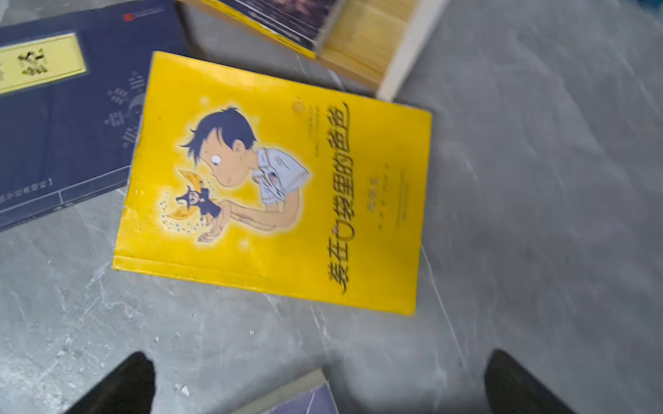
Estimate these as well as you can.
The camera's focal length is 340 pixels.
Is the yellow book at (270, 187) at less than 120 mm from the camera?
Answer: no
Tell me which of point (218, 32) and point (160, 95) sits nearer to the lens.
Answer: point (160, 95)
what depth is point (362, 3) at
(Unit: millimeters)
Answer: about 256 mm
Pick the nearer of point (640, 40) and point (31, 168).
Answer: point (31, 168)
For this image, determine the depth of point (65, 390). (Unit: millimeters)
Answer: about 226 mm
